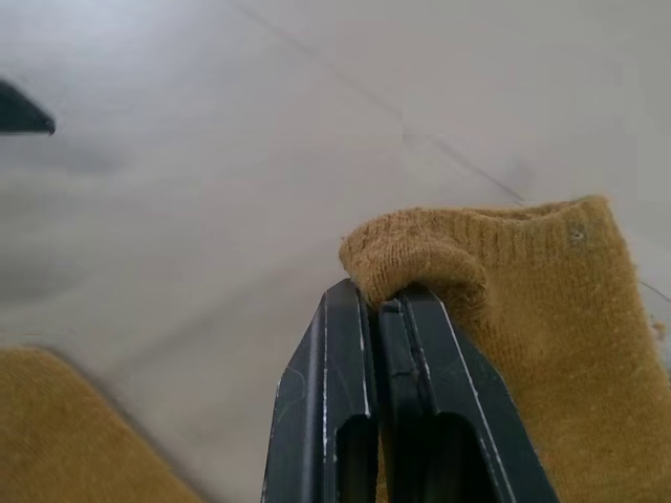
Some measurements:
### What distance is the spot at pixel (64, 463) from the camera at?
about 12.5 cm

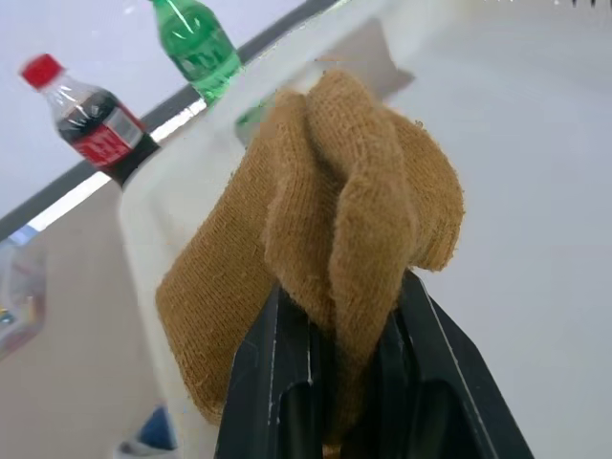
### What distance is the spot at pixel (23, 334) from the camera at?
about 36.2 cm

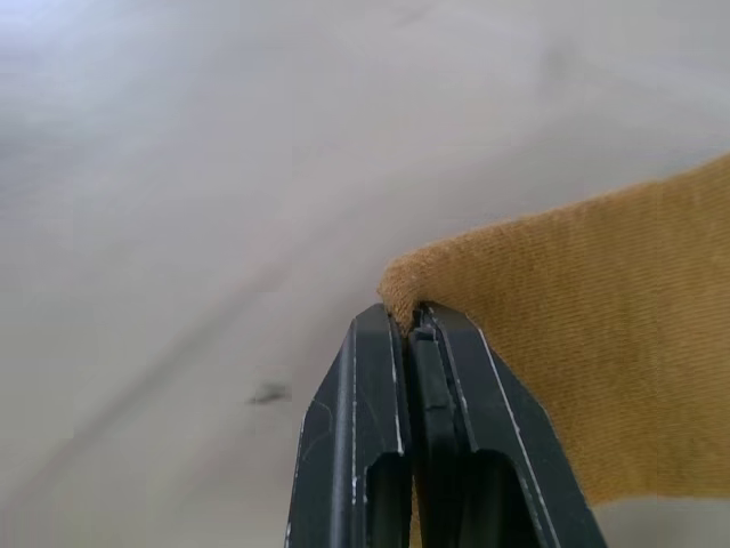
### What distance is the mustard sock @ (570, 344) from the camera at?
about 10.0 cm

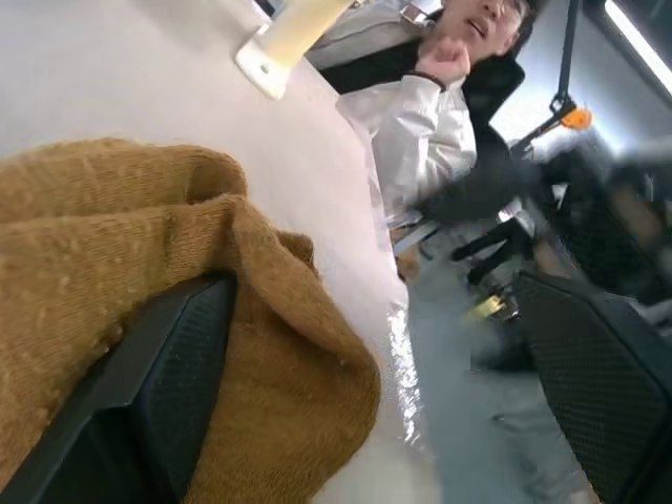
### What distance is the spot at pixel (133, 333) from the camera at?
about 6.9 cm

